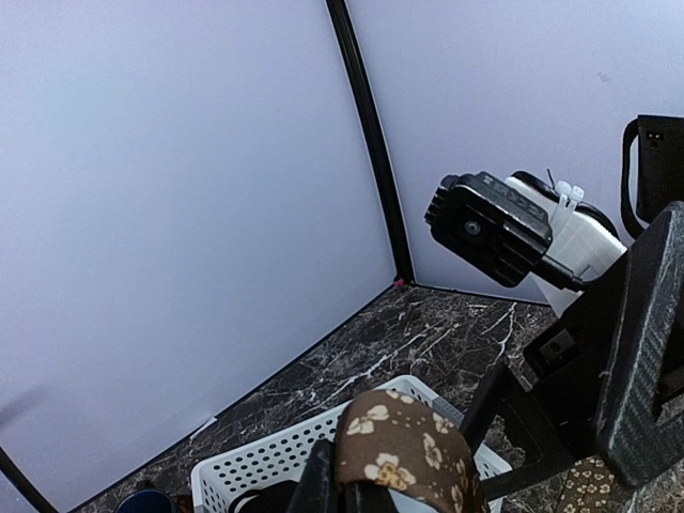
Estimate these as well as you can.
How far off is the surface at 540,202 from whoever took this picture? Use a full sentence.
The surface at 540,202 sits 0.140 metres from the camera.
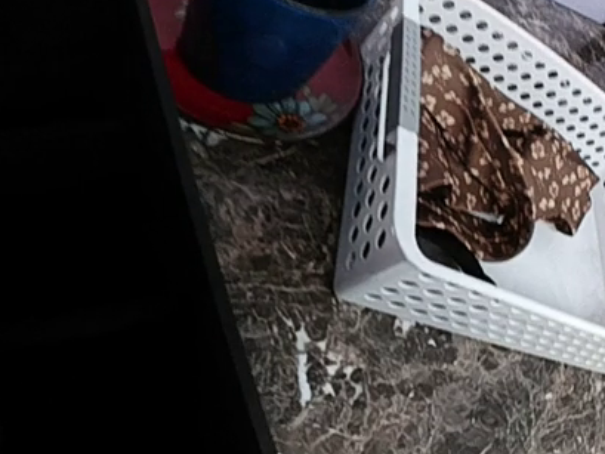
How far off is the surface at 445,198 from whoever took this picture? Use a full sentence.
The surface at 445,198 sits 0.306 metres from the camera.
